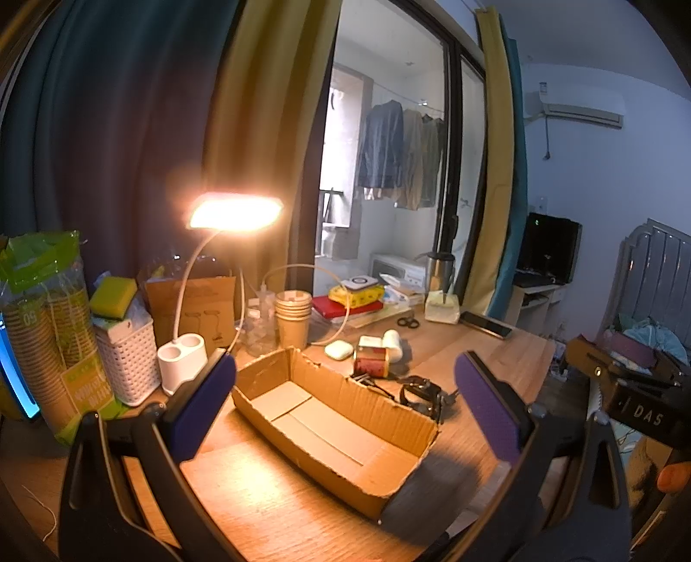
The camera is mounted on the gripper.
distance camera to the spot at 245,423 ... 315 millimetres
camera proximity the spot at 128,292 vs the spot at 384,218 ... The spot at 128,292
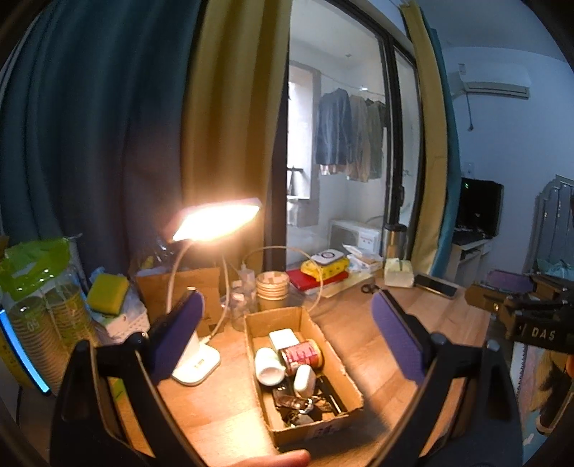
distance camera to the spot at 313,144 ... 1938 millimetres
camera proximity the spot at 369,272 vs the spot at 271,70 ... The spot at 271,70
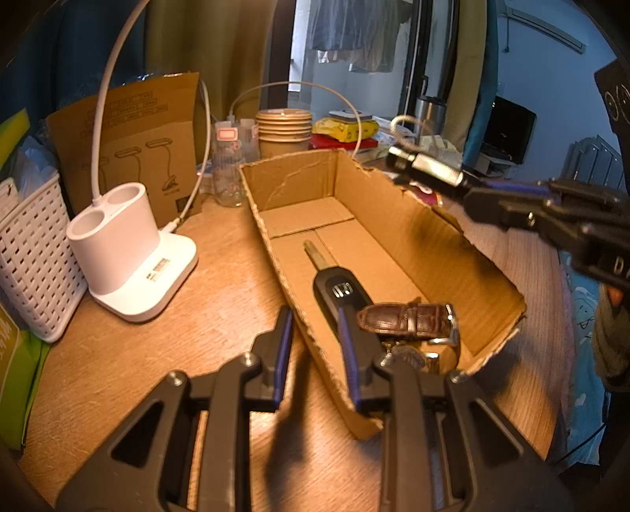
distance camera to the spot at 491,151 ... 1063 millimetres
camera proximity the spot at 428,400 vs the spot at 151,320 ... The spot at 428,400
